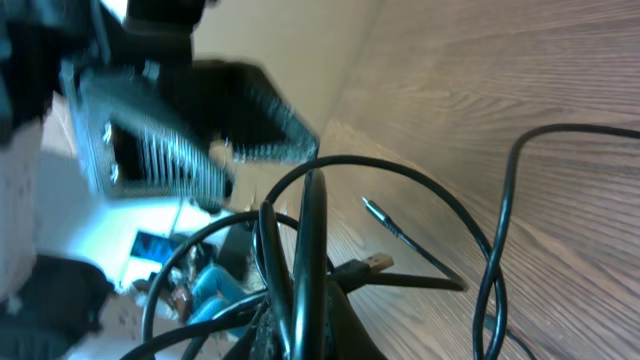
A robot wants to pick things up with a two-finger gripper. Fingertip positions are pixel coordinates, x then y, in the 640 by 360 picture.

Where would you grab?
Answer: [[442, 208], [457, 187]]

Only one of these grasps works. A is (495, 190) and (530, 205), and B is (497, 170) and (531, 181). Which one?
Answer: A

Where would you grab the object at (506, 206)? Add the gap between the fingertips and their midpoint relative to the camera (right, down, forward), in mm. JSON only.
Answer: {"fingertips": [[494, 210], [528, 201]], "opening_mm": 38, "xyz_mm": [204, 30, 340]}

